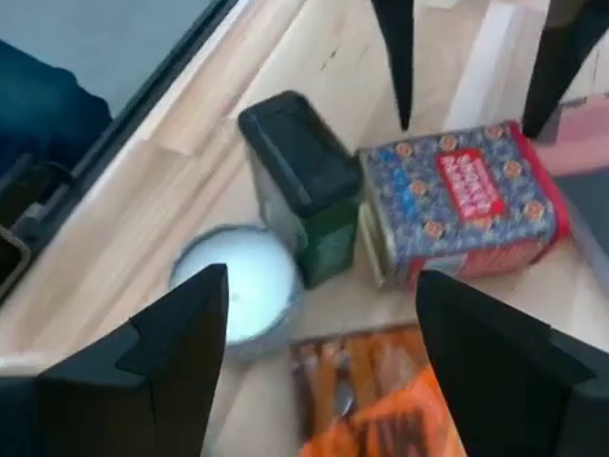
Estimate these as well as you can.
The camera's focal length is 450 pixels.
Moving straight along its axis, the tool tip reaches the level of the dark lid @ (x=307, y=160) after 74 millimeters.
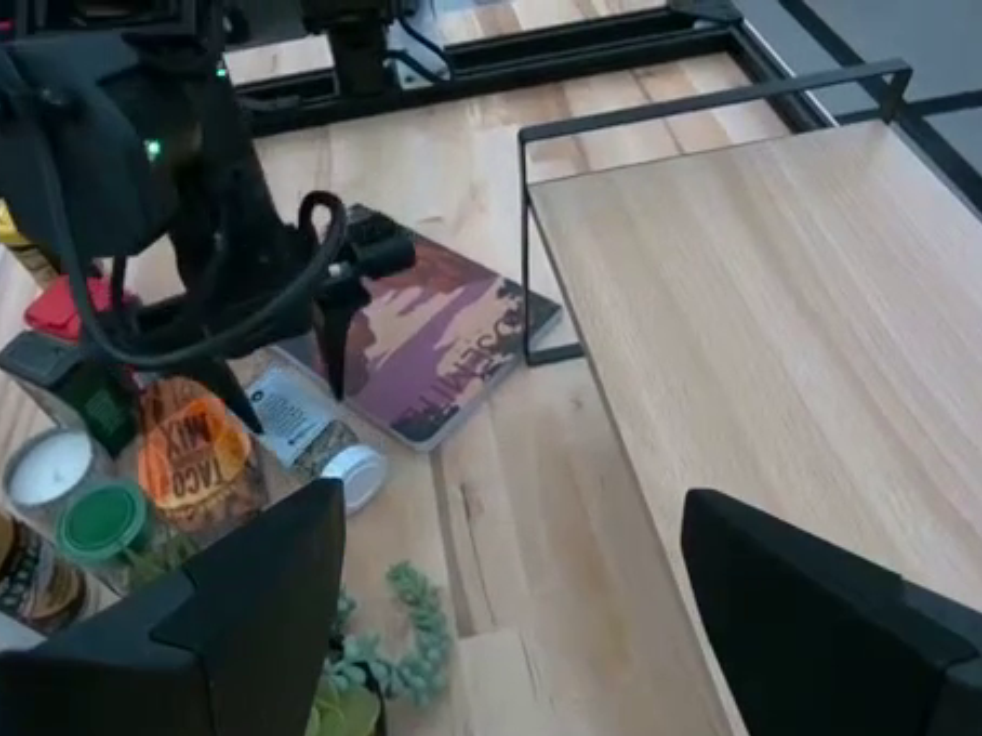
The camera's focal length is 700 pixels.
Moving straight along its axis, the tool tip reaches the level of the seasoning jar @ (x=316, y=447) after 303 millimeters.
